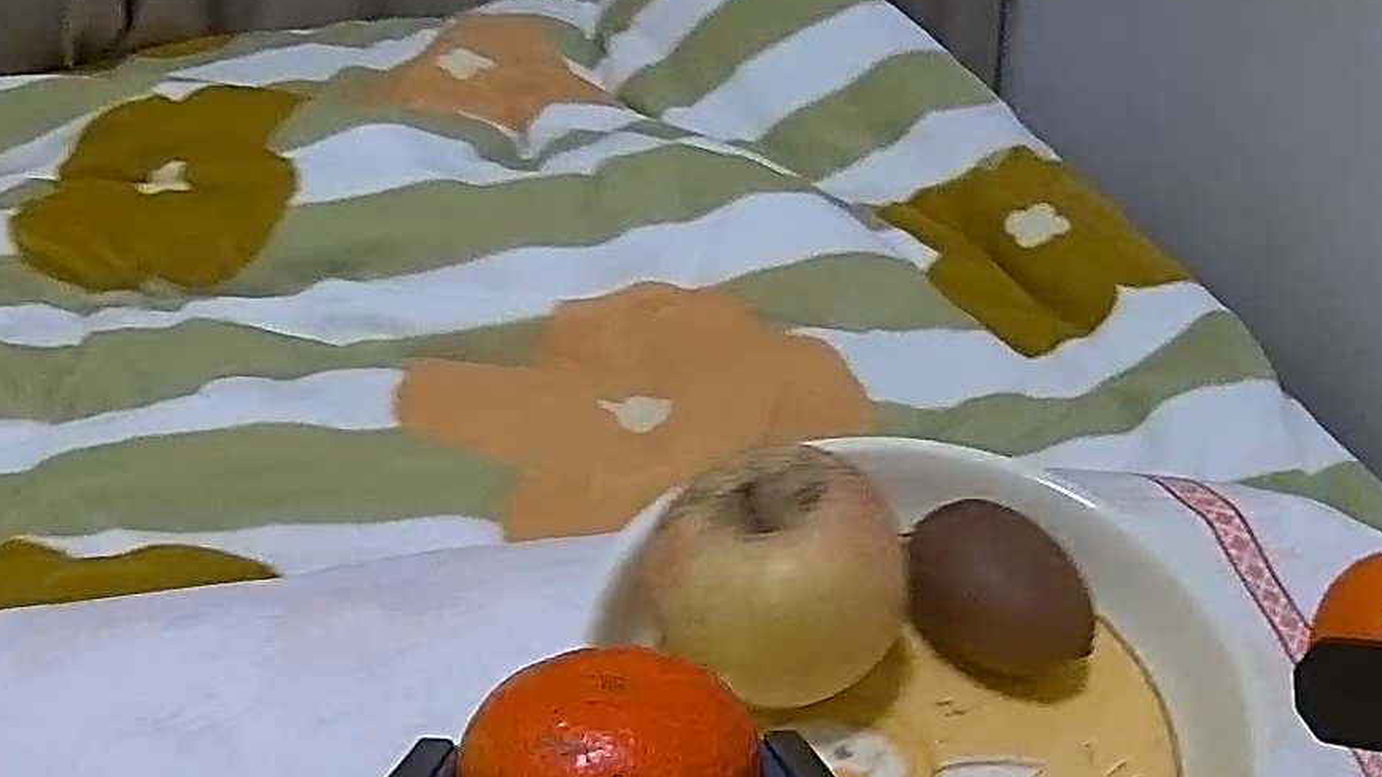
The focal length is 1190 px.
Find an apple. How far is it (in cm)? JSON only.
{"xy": [775, 558], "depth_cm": 30.5}
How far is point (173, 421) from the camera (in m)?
0.72
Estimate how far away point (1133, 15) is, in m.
1.12
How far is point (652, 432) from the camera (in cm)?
71.4
